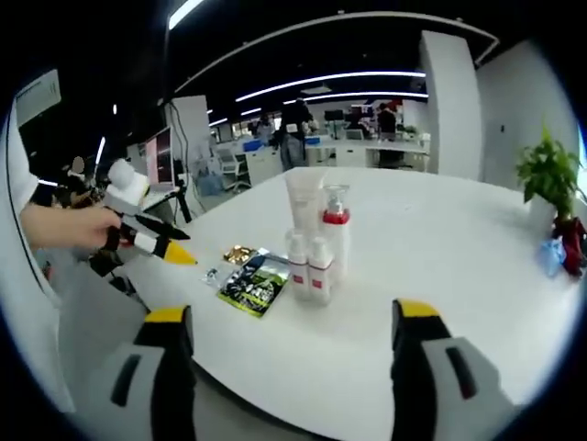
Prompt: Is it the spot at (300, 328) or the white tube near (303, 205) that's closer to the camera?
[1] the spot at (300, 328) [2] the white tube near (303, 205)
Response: [1] the spot at (300, 328)

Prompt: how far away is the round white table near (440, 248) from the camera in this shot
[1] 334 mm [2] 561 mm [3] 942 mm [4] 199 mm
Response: [1] 334 mm

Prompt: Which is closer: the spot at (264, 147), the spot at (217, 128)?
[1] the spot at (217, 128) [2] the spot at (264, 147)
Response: [2] the spot at (264, 147)

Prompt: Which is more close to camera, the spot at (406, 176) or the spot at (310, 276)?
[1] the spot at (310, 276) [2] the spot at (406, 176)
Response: [1] the spot at (310, 276)

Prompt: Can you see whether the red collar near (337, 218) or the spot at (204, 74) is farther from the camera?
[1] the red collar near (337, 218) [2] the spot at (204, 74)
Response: [2] the spot at (204, 74)

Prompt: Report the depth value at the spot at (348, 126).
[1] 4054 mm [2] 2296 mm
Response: [1] 4054 mm

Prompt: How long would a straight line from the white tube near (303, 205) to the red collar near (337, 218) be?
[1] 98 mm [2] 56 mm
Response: [2] 56 mm

